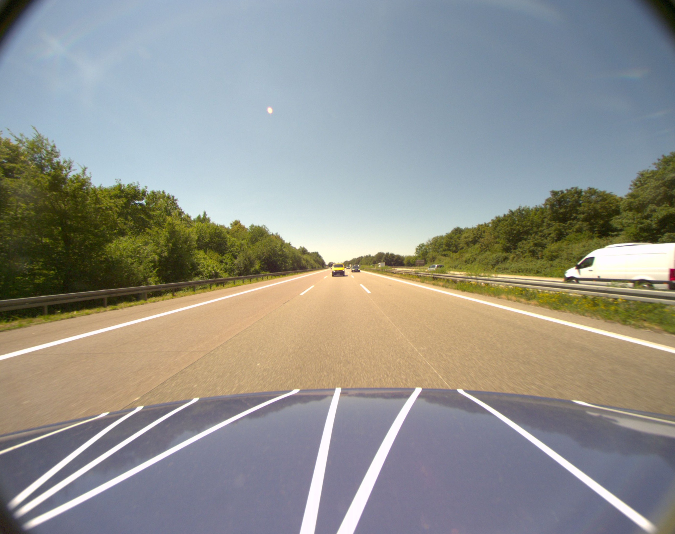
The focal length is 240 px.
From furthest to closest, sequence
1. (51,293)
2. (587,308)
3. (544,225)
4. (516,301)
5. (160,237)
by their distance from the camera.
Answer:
1. (544,225)
2. (160,237)
3. (51,293)
4. (516,301)
5. (587,308)

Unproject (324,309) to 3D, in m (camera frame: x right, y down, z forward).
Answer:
(-0.53, 1.52, 9.02)

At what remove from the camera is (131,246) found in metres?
16.6

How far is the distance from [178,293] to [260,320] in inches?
515

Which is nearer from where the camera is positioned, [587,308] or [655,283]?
[587,308]

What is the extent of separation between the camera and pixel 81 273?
486 inches

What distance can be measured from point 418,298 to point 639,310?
6451 millimetres

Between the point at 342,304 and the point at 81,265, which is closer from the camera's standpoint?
the point at 342,304

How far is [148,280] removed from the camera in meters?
16.2

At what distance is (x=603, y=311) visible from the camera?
7136 mm

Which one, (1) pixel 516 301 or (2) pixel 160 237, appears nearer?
(1) pixel 516 301

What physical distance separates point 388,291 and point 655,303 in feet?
31.3

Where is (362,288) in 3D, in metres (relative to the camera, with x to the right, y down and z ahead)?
(1.67, 1.30, 16.44)

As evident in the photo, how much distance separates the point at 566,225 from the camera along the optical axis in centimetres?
3735

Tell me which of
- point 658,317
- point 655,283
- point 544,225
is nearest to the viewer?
point 658,317

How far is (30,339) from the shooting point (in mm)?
6023

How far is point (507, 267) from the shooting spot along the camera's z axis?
1655 inches

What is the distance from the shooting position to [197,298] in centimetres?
1353

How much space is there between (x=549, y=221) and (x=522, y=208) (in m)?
5.53

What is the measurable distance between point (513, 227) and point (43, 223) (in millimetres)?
58869

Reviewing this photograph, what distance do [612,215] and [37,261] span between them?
60994mm

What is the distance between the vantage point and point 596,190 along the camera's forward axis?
118 feet

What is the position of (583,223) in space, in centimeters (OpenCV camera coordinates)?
(3676, -685, 3557)
